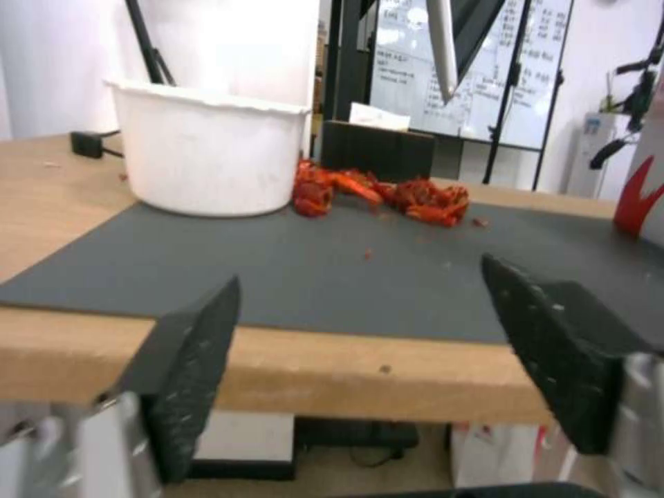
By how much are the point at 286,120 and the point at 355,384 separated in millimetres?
241

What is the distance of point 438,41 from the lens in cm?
100.0

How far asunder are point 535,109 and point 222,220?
2.91 metres

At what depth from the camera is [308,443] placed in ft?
3.70

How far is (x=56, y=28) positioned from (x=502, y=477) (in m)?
1.44

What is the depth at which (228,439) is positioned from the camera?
1.00 metres

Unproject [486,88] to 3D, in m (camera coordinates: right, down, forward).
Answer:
(1.147, -0.903, 2.471)

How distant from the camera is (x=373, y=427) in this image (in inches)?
46.08

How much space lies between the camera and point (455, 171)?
2770mm

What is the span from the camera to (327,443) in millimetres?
1137

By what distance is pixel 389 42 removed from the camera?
231.4 centimetres

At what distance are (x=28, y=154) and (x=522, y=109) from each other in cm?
291.0

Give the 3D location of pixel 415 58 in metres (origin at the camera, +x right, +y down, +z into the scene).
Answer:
(0.590, -1.020, 2.357)

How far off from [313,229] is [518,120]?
9.066 ft

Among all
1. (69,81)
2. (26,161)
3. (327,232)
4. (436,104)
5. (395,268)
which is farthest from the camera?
(436,104)

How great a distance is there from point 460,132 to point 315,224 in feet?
8.10

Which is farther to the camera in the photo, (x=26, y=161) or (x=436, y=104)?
(x=436, y=104)

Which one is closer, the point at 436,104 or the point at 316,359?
the point at 316,359

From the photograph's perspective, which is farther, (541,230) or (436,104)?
(436,104)

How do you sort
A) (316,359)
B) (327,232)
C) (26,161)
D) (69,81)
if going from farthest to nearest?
(69,81), (26,161), (327,232), (316,359)

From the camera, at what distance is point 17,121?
729 mm

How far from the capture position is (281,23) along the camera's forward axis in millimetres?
734

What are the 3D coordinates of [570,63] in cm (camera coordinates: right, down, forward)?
(183.2, -108.1, 255.4)
